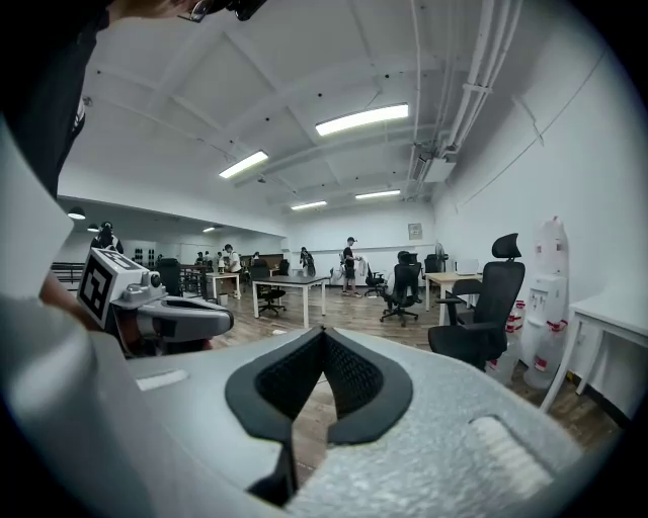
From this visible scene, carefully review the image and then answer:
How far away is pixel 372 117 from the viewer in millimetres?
1409

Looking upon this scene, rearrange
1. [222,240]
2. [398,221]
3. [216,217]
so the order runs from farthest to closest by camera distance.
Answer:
[222,240] > [398,221] > [216,217]

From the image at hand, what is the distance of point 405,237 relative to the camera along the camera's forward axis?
4.67 metres

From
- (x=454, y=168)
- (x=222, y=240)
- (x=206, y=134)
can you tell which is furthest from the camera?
(x=222, y=240)

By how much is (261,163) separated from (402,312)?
4428mm

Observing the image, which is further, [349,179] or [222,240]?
[222,240]

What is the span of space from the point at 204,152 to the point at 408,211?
5883 millimetres

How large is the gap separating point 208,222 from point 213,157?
1.66 m

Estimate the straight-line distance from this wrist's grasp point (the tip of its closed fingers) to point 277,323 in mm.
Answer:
2721

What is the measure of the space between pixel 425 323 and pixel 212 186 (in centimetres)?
569.2

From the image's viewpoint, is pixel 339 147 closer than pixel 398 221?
Yes

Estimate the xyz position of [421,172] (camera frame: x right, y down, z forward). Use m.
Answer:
(2.079, -1.746, 2.652)

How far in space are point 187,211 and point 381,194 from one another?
486.6 centimetres

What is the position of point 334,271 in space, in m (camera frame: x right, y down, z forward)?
(0.445, 0.598, 5.634)

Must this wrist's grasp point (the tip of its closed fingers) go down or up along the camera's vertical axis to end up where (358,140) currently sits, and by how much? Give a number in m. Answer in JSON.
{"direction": "up", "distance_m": 2.326}

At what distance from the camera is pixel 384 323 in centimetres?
226.6

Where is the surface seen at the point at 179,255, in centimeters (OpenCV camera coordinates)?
(-559.0, -0.3, 470.3)

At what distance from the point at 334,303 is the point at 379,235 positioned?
2835 mm

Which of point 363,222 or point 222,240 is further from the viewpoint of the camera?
point 222,240

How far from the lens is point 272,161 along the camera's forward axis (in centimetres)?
325.7

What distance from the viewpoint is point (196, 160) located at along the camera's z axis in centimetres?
259.1

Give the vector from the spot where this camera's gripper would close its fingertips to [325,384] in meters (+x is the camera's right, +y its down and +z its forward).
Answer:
(0.032, 1.054, 0.971)

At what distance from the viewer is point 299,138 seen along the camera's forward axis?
260.1 cm

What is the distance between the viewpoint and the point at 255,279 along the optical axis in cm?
274.3

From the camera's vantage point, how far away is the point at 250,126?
2.17 m

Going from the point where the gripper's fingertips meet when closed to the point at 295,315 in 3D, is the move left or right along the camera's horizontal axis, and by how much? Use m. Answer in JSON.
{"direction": "left", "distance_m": 0.531}

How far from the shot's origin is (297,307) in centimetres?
338.2
